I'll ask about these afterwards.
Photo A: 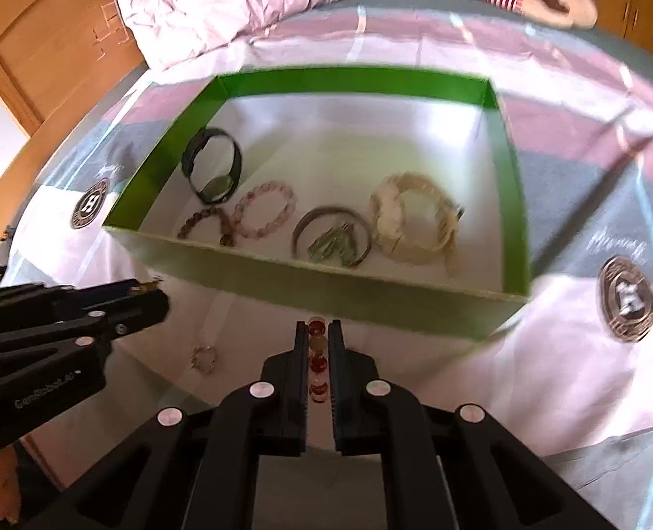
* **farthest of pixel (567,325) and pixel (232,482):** pixel (567,325)
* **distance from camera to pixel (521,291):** 12.1 centimetres
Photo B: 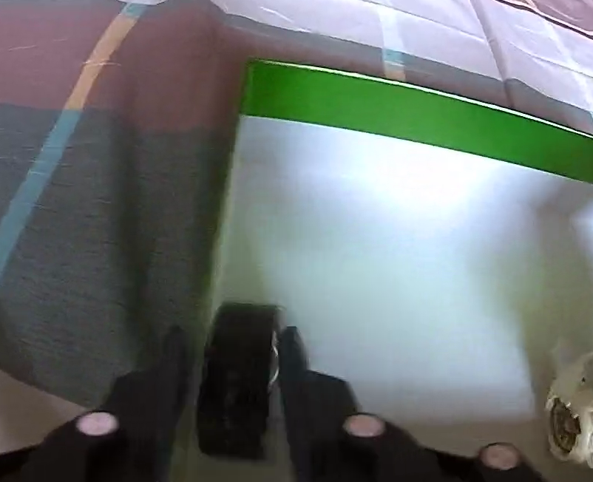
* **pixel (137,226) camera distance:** 21.3 centimetres
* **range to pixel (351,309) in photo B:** 21.2 centimetres
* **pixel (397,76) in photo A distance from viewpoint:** 22.5 centimetres
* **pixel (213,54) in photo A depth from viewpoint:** 48.2 centimetres
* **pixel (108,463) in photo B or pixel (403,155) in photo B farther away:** pixel (403,155) in photo B
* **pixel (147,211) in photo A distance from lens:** 22.4 centimetres
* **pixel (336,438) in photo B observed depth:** 8.1 centimetres
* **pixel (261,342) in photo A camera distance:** 19.9 centimetres
